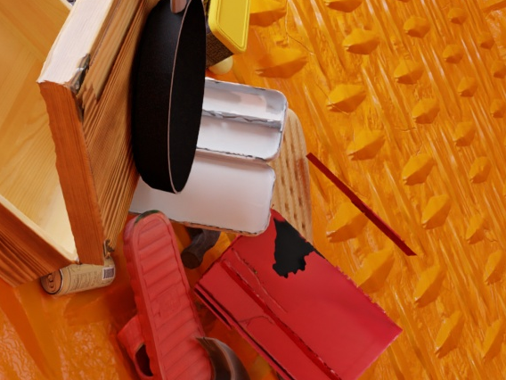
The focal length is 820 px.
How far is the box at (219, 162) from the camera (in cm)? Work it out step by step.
Edge pixels: (219, 80), (194, 228)
Real span ≈ 17.7 cm
Span in pixels = sqrt((219 - 194)^2 + (228 - 80)^2) = 150 px
Depth = focal length * real span / span in pixels = 820 * 17.7 / 150 = 96.8 cm
